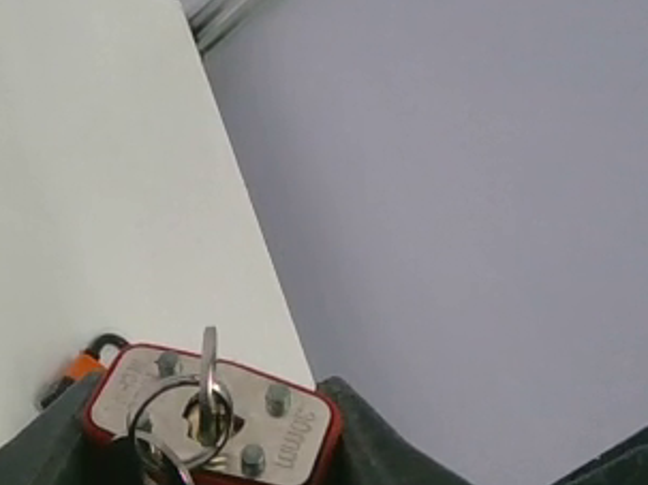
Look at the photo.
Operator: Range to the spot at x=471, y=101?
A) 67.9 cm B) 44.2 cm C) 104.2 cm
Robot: A
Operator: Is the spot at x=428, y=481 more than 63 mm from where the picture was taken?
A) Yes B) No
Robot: A
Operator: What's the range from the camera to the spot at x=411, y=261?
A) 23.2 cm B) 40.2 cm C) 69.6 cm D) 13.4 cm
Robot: C
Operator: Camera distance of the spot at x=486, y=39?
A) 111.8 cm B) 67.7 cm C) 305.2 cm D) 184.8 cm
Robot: B
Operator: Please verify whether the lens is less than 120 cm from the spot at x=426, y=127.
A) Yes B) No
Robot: A
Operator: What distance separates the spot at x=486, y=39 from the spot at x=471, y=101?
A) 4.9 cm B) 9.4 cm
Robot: A
